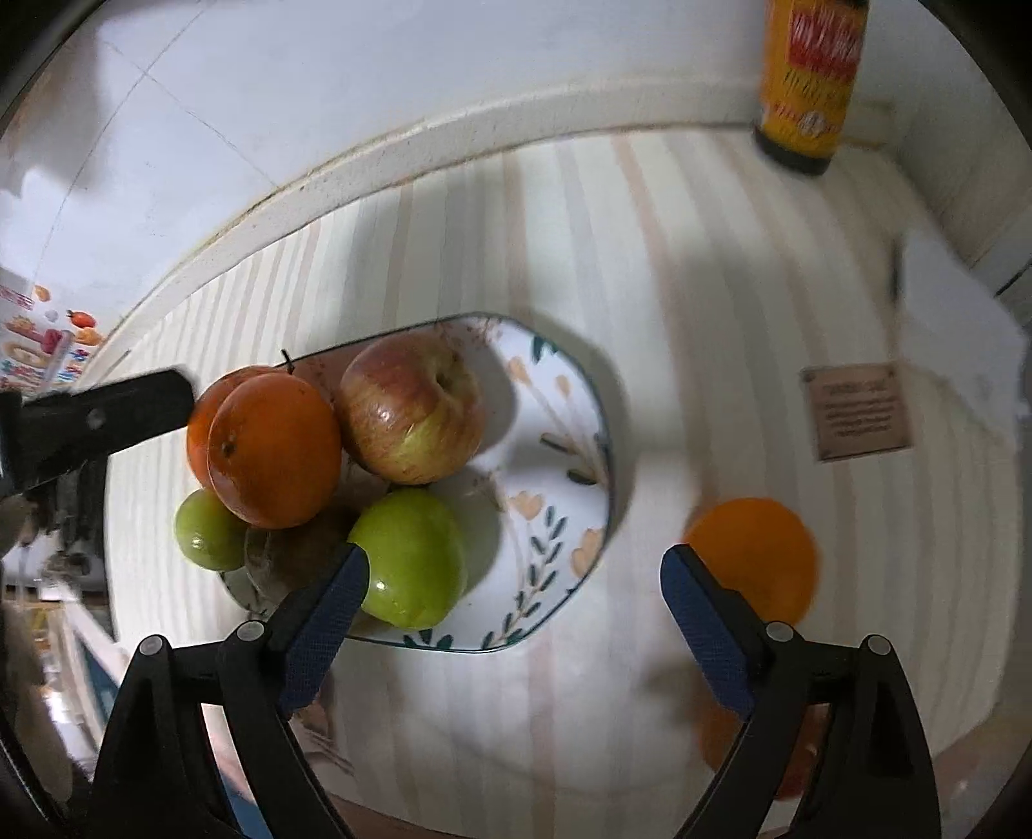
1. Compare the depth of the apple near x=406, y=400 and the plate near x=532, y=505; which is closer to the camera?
That's the apple.
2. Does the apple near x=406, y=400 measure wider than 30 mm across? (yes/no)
Yes
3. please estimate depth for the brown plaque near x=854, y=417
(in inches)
About 6 in.
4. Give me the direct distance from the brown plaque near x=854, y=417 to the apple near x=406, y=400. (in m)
About 0.22 m.
